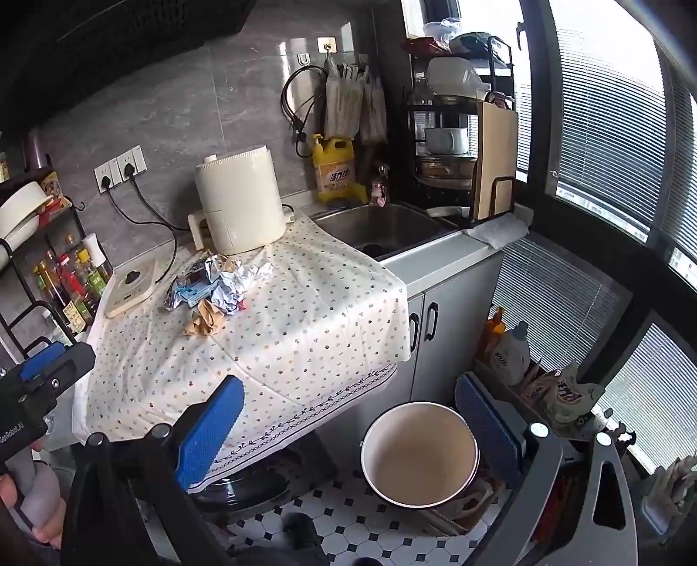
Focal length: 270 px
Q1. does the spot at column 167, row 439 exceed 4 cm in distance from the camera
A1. yes

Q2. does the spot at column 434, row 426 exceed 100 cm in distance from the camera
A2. no

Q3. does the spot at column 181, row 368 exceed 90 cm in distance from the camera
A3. no

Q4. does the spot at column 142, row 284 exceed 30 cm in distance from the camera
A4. yes

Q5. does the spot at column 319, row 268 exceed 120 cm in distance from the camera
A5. no

